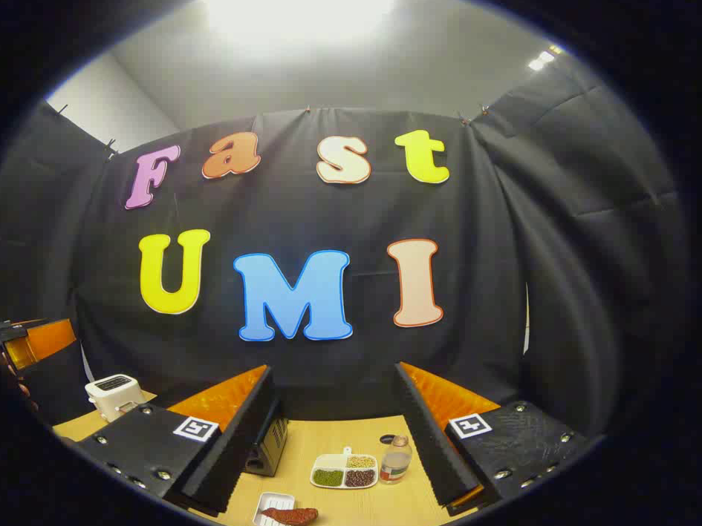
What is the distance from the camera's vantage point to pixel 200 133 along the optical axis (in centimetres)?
70.8

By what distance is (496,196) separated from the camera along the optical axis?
77.4cm

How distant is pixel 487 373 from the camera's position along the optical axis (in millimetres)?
678

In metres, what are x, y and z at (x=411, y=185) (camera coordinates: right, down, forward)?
(0.218, -0.311, 0.793)

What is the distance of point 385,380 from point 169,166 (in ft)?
3.98

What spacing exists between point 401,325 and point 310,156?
0.72 metres

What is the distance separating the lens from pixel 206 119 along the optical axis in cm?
139.8

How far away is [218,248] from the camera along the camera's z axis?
0.68 m

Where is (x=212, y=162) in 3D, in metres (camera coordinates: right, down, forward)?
(-0.501, -0.429, 0.699)

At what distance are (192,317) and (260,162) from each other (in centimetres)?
65.5

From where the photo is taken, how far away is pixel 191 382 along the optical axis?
0.60m

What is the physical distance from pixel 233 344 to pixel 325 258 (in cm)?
43.4

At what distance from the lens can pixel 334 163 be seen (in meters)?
0.77

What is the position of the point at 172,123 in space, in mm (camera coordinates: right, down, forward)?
(-1588, -1503, 1344)

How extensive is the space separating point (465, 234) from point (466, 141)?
528 millimetres

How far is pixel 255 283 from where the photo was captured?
0.69 m

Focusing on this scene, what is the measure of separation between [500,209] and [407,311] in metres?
0.57

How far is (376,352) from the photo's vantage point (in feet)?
2.29
